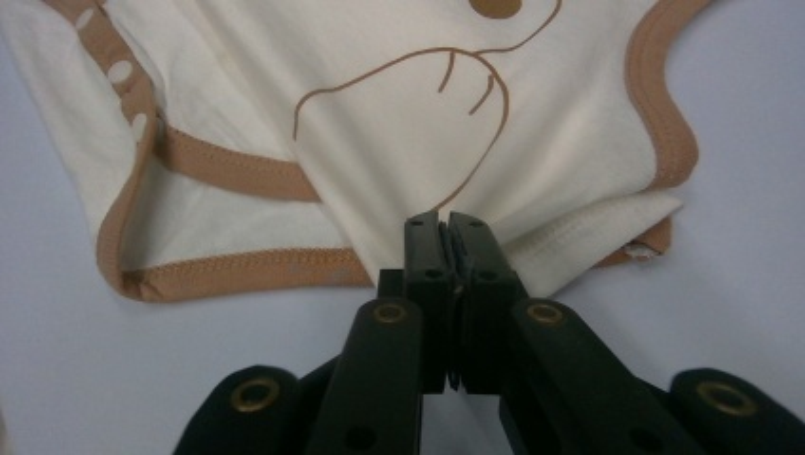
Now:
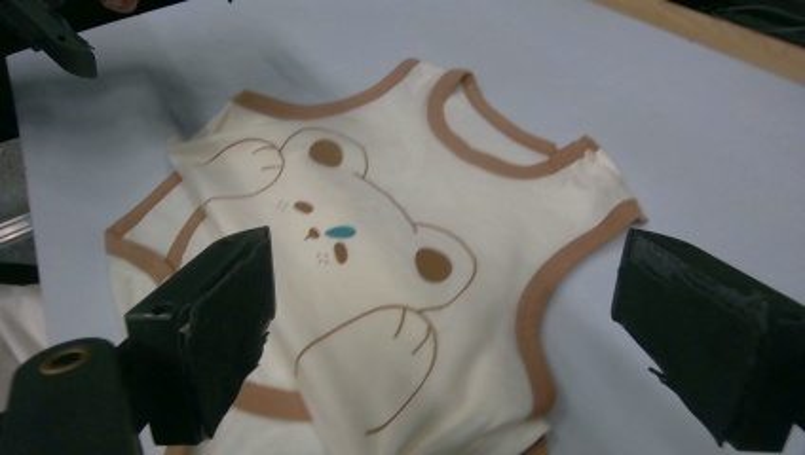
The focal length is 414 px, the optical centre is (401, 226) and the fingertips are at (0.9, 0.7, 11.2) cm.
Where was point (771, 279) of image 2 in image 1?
out of view
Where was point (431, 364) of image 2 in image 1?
[501, 124]
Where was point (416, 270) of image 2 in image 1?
[470, 3]
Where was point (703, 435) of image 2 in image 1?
out of view
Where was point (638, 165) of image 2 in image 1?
out of view
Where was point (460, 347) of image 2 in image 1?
[543, 99]
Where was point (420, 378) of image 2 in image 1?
[484, 145]
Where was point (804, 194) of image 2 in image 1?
out of view
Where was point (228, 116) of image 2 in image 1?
out of view
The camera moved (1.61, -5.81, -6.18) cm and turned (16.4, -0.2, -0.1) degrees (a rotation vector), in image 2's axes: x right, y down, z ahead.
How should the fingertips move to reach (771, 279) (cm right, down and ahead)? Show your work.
In image 1: out of view, so can't triangulate
Depth by eye ≈ 20.5 cm
Right of the camera ≈ 18.5 cm
Down from the camera ≈ 2.6 cm
From the fingertips = (right, down, depth) − fingertips = (18.5, 2.6, 20.5) − (0.9, 0.7, 11.2) = (17.6, 1.9, 9.3) cm
Would the fingertips close on that exact spot? no
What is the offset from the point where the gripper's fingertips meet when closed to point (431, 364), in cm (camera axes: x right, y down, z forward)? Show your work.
In image 1: (501, 124)
Lens distortion: small
Corrected for the turn = (501, 124) rotated by (-16.4, 0.2, 0.1) degrees = (500, 245)
Parallax in y = 245 − 364 = -119 px
Pixels from centre = 245 − 226 = 19 px
Depth = (focal length × move down − pixels from centre × move ahead) ÷ parallax = (414 × (-5.81) − 19 × (-6.18)) ÷ (-119) = (-2405.34 − (-117.42)) ÷ (-119) = -2287.92 ÷ (-119) = 19.2 cm
Right of the camera = (x − centre x) × depth ÷ focal length = (431 − 401) × 19.2 ÷ 414 = 1.4 cm
Down from the camera = (y − centre y) × depth ÷ focal length = (364 − 226) × 19.2 ÷ 414 = 6.4 cm
From the fingertips = (right, down, depth) − fingertips = (1.4, 6.4, 19.2) − (0.9, 0.7, 11.2) = (0.5, 5.7, 8.0) cm
Would the fingertips close on that exact spot? no
